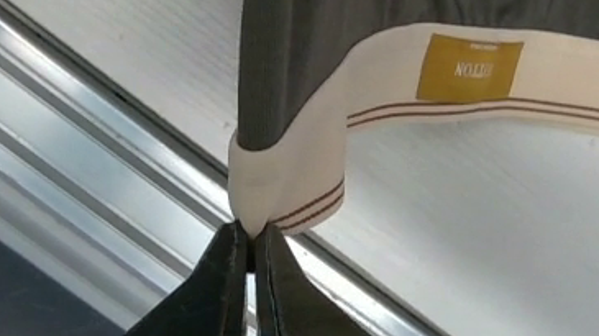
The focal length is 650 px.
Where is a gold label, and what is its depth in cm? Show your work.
Location: (465, 69)
Opposite edges: (423, 66), (514, 75)
Size in pixels = √((514 − 423)² + (75 − 66)²) = 91 px
True size ≈ 3.7 cm
Depth = focal length × true size / size in pixels = 650 × 3.7 / 91 = 26.4 cm
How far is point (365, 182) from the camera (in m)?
0.280
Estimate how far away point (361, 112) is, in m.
0.262
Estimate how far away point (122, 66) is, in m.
0.277
